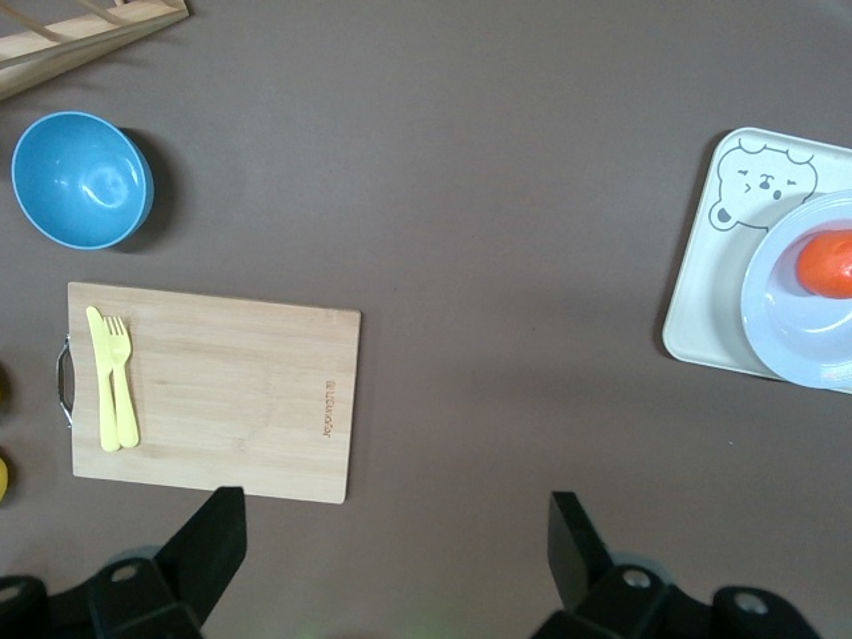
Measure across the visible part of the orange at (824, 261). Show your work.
Actual size ≈ 7.0 cm
Edge pixels: (824, 232), (824, 296)
Size in pixels = 296 − 232 = 64 px
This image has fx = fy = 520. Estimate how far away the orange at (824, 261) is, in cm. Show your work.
Distance from the camera = focal length × actual size ÷ size in pixels = 520 × 7.0 ÷ 64 = 56.9 cm
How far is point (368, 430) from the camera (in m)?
0.63
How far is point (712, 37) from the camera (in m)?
0.55
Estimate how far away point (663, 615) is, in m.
0.10
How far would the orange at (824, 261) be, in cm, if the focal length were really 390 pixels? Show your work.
Distance from the camera = focal length × actual size ÷ size in pixels = 390 × 7.0 ÷ 64 = 42.7 cm
